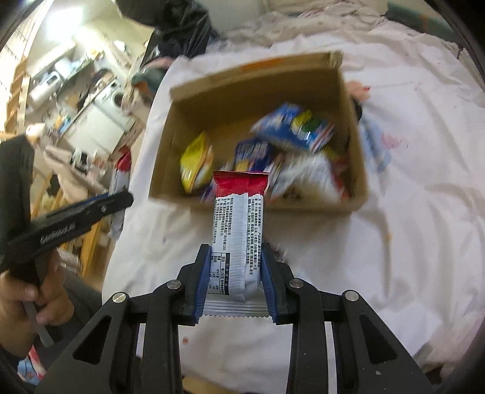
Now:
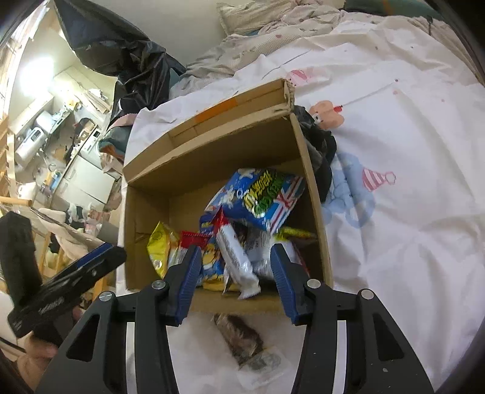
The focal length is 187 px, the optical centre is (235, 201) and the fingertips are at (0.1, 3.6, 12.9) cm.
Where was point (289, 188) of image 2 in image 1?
[326, 126]
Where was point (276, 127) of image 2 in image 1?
[325, 77]
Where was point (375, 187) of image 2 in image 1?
[391, 147]
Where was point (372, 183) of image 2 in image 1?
[389, 144]
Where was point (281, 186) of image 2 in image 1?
[319, 123]
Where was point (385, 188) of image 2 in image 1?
[399, 150]
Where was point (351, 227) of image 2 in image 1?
[370, 172]
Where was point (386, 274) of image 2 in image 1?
[400, 210]
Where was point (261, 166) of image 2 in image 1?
[305, 104]
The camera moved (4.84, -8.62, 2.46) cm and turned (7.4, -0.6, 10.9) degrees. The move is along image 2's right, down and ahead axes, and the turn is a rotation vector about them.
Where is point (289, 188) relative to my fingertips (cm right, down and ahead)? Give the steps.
In image 1: (326, 126)
Lens distortion: too large to triangulate
Depth ≈ 21.6 cm
Right of the camera ≈ 6.4 cm
Down from the camera ≈ -1.6 cm
Offset = (right, down, depth) − fingertips = (6.4, -1.6, 21.6) − (0.1, 3.6, 12.9) = (6.3, -5.2, 8.7) cm
Between the fingers? no
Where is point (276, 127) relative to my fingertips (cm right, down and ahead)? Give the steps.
In image 1: (325, 77)
Lens distortion: too large to triangulate
Depth ≈ 18.6 cm
Right of the camera ≈ 4.4 cm
Down from the camera ≈ -7.9 cm
Offset = (right, down, depth) − fingertips = (4.4, -7.9, 18.6) − (0.1, 3.6, 12.9) = (4.3, -11.5, 5.7) cm
Between the fingers? no
